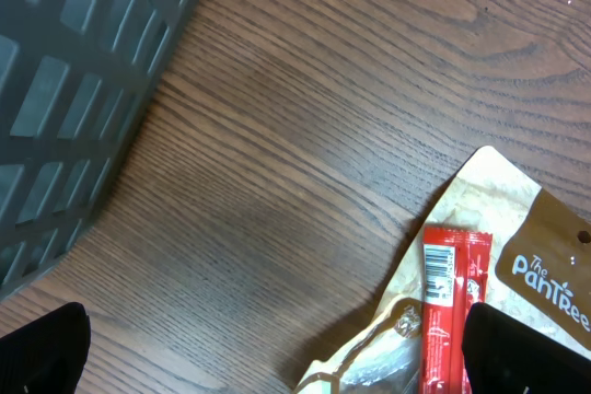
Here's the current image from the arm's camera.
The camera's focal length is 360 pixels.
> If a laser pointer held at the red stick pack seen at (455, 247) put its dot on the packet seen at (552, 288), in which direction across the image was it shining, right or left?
right
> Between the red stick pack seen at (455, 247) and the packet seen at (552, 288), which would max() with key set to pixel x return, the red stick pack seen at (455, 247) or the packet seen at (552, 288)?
the packet
